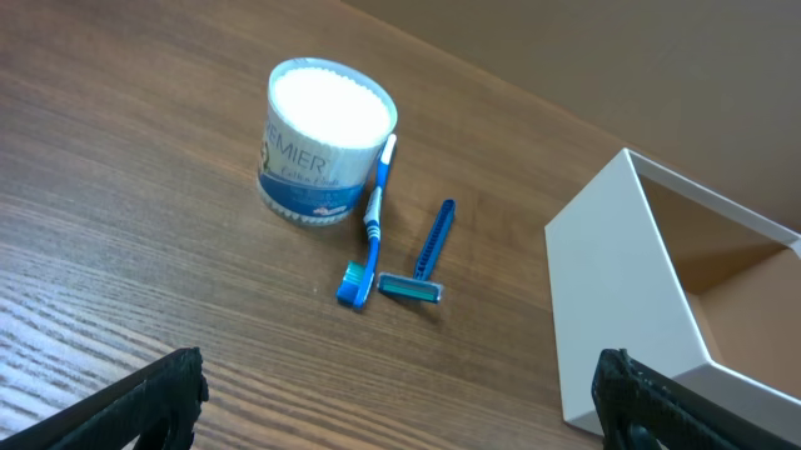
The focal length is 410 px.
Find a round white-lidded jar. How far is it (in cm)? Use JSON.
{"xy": [332, 113], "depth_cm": 24.7}
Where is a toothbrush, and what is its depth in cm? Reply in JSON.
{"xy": [357, 280], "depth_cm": 25.9}
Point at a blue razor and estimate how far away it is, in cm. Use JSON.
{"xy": [416, 288], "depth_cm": 26.8}
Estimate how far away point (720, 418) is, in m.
0.062
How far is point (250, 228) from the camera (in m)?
0.263
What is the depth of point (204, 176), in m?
0.276
